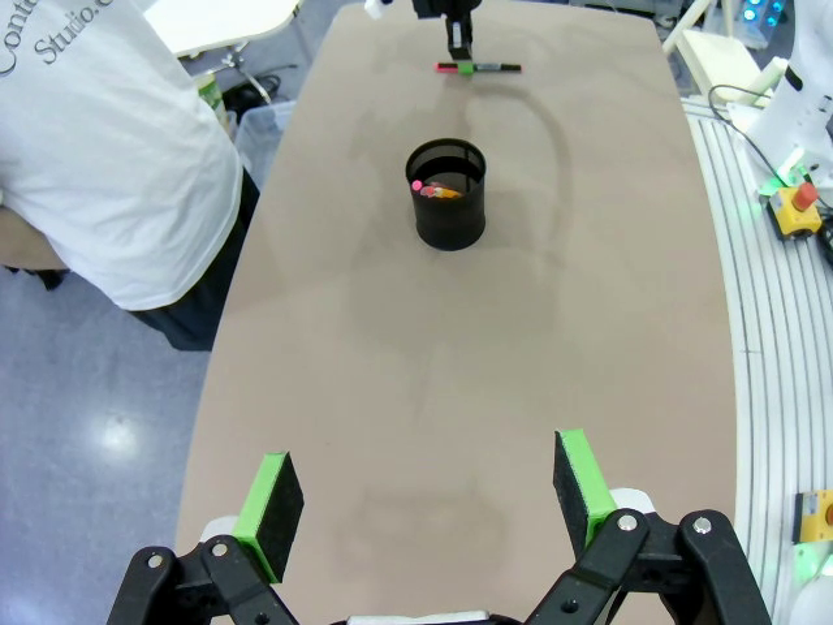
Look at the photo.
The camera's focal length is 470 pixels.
the pen holder near (x=447, y=168) estimated length ... 12.6 centimetres.
closer: the red-and-black marker pen near (x=496, y=65) or the pen holder near (x=447, y=168) ... The pen holder.
